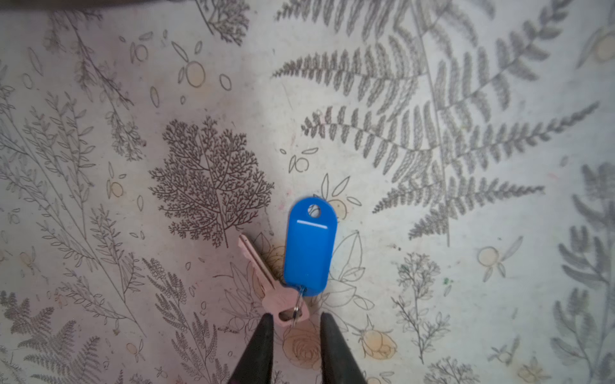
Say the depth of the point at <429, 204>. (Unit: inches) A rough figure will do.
~4 in.
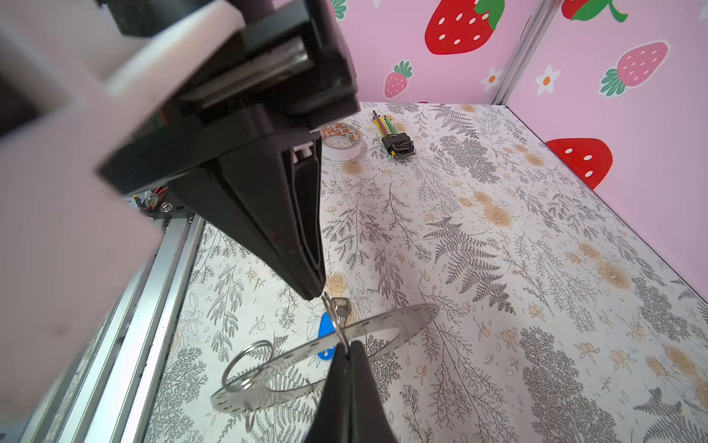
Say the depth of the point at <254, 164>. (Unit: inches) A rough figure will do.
~3 in.
